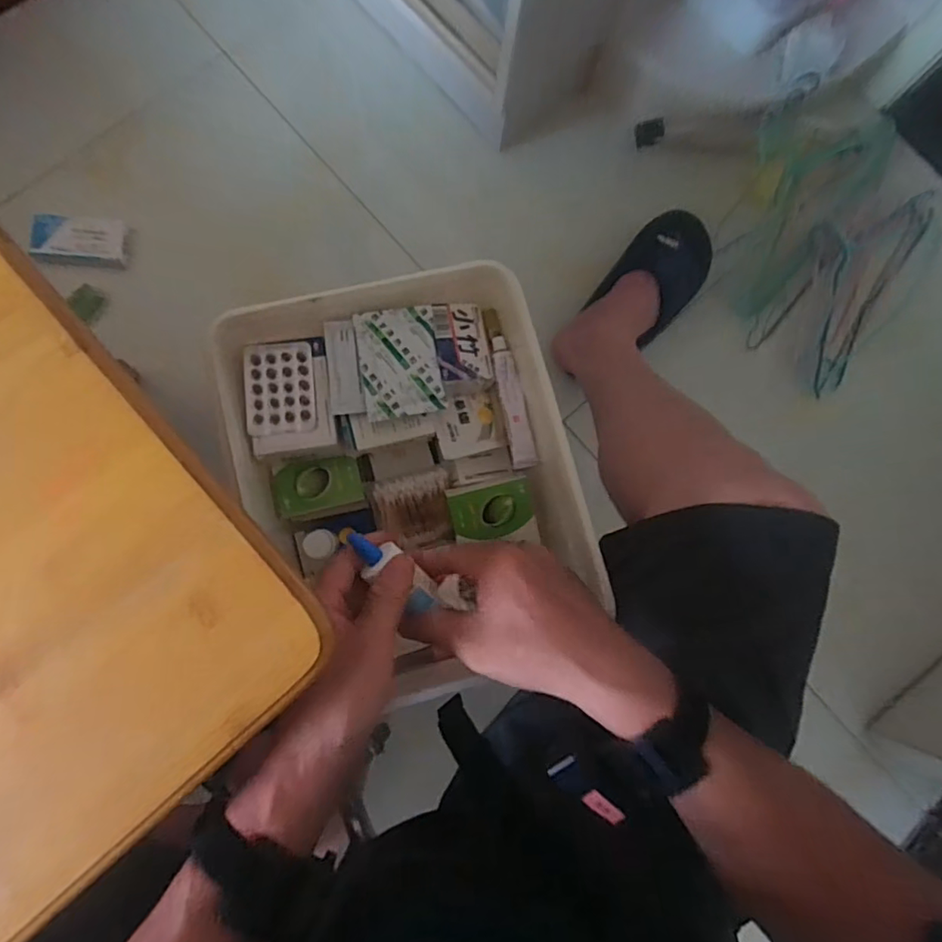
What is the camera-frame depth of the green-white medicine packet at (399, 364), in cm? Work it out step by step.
Opposite edges: (391, 309), (407, 417)
Actual size across the line of sight: about 9.4 cm
Size in the image = sqrt((407 - 391)^2 + (417 - 309)^2) = 109 px
Focal length: about 560 px
Distance from the camera = focal length * actual size / size in the image = 560 * 9.4 / 109 = 48.3 cm
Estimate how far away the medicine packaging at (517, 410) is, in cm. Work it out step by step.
Opposite edges: (499, 335), (526, 468)
Actual size across the line of sight: about 12.5 cm
Size in the image = sqrt((526 - 499)^2 + (468 - 335)^2) = 136 px
Distance from the camera = focal length * actual size / size in the image = 560 * 12.5 / 136 = 51.5 cm
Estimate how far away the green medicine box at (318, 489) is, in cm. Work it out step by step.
Opposite edges: (270, 489), (365, 489)
Actual size across the line of sight: about 9.0 cm
Size in the image = 365 - 270 = 95 px
Distance from the camera = focal length * actual size / size in the image = 560 * 9.0 / 95 = 53.1 cm
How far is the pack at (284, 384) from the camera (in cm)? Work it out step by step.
Opposite edges: (279, 343), (279, 434)
Actual size across the line of sight: about 7.8 cm
Size in the image = 434 - 343 = 91 px
Distance from the camera = focal length * actual size / size in the image = 560 * 7.8 / 91 = 48.0 cm
